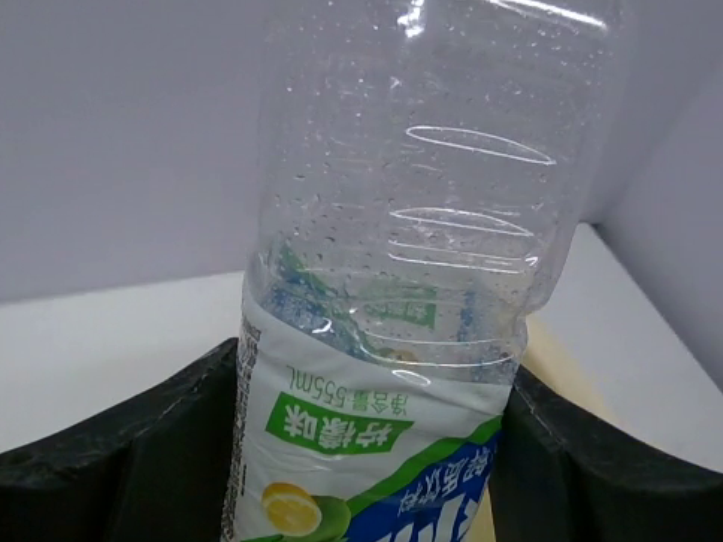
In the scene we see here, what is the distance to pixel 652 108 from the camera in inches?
29.60

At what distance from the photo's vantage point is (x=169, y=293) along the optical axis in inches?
26.14

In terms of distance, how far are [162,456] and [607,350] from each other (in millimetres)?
766

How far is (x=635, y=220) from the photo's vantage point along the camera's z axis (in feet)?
2.881

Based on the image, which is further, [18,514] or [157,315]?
[157,315]

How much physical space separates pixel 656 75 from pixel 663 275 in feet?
0.974

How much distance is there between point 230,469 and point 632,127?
0.792 metres

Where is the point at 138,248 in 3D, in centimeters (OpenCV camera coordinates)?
(-22.9, -2.3, 61.3)

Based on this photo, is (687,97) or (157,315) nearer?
(157,315)

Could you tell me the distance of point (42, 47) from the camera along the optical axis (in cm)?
43.0

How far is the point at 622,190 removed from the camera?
0.881 metres

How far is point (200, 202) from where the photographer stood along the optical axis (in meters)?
0.596

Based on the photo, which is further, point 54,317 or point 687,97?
point 687,97

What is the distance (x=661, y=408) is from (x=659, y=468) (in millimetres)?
743

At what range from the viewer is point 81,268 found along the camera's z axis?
60.3 centimetres

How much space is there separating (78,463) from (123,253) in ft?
1.896

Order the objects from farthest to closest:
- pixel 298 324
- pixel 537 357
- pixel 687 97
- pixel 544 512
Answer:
pixel 687 97, pixel 537 357, pixel 298 324, pixel 544 512

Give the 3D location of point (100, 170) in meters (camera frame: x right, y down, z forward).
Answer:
(-0.228, -0.088, 0.526)

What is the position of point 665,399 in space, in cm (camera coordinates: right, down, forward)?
(38.9, 16.4, 72.5)

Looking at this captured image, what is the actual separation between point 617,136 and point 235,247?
1.701ft

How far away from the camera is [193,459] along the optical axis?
10.0 cm

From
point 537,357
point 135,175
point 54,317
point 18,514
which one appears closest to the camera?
point 18,514

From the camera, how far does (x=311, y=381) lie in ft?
0.325
